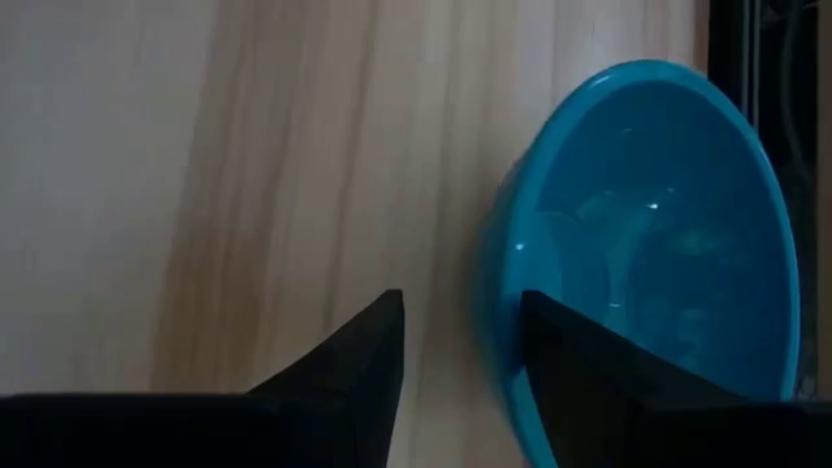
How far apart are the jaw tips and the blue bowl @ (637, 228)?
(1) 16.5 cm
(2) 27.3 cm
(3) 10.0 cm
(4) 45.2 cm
3
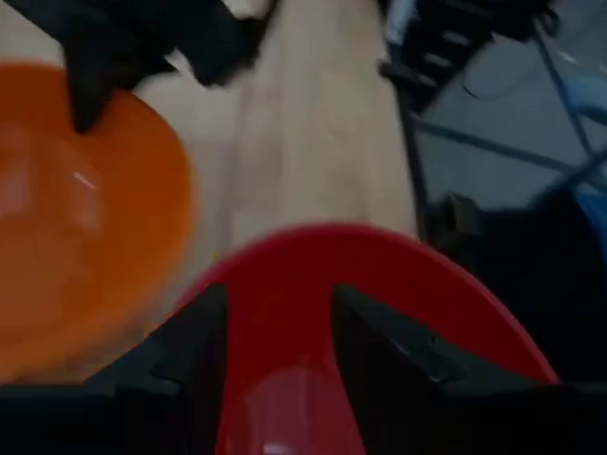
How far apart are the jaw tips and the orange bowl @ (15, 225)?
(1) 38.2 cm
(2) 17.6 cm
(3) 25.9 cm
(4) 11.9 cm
3
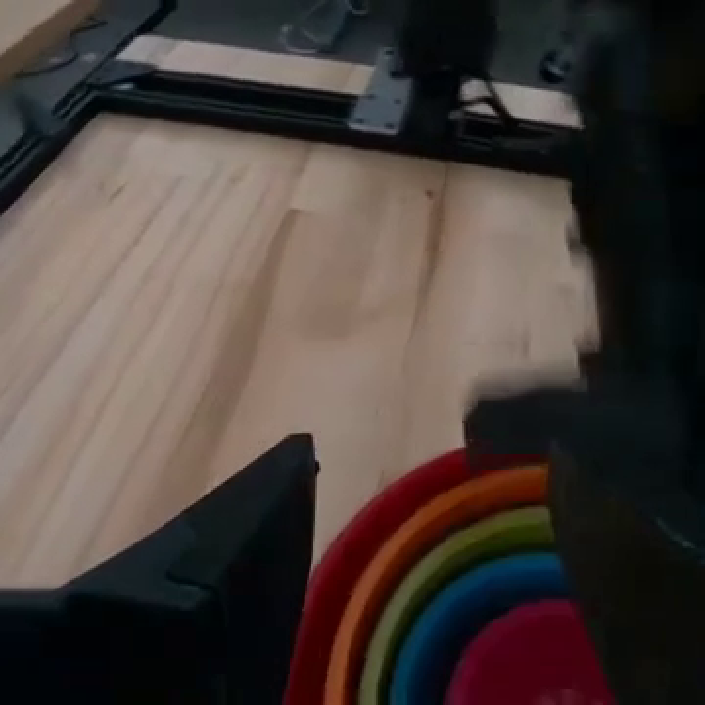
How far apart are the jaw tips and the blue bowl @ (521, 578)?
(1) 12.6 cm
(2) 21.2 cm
2
